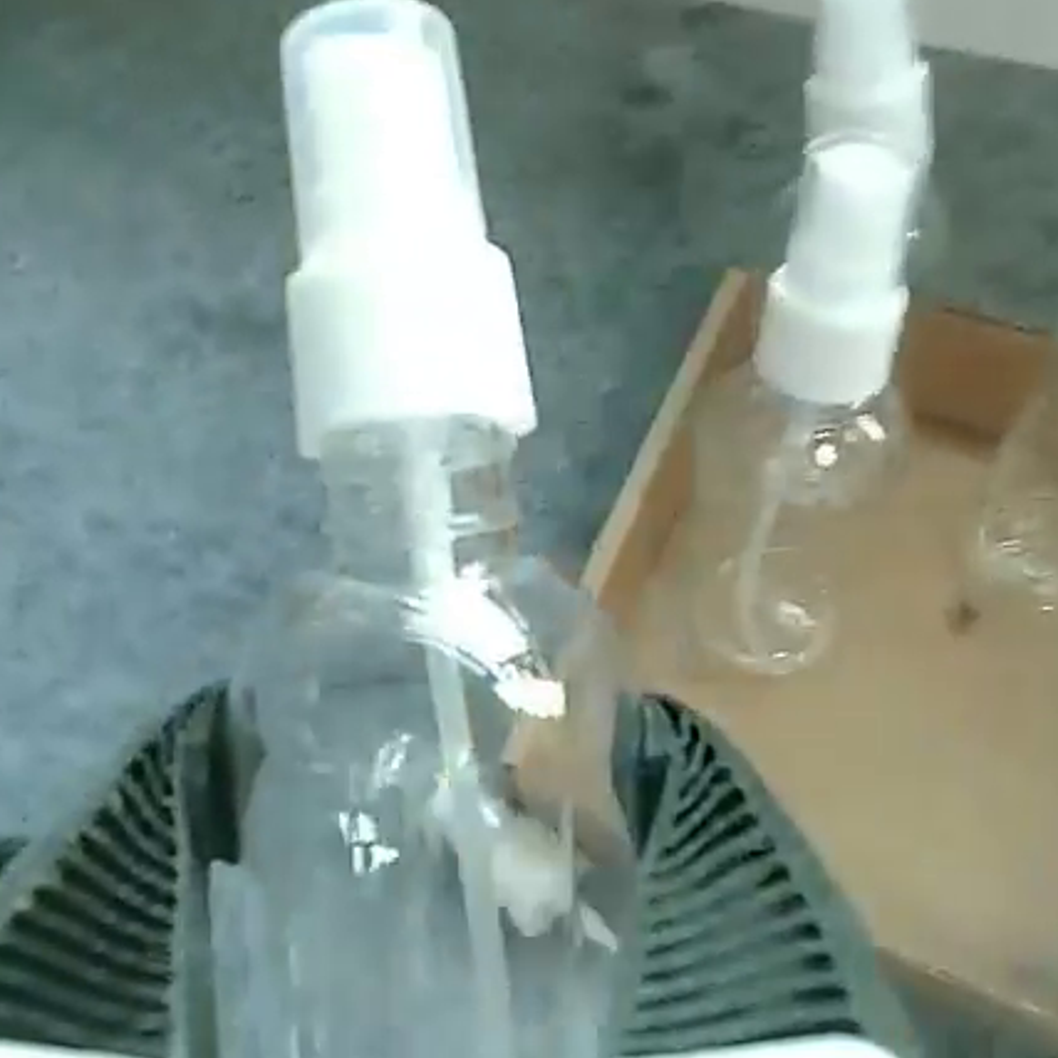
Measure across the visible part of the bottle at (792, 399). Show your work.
Physical span ≈ 3.7 cm
Opposite edges: (729, 374), (906, 446)
Apparent span = √((906 - 729)² + (446 - 374)²) = 191 px
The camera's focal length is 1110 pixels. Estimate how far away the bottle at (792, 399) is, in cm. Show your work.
Depth = focal length · physical span / apparent span = 1110 · 3.7 / 191 = 21.5 cm
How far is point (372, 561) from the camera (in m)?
0.109
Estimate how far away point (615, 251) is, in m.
0.366
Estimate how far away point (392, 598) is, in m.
0.107
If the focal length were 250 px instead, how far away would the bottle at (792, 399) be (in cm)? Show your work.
Depth = focal length · physical span / apparent span = 250 · 3.7 / 191 = 4.8 cm
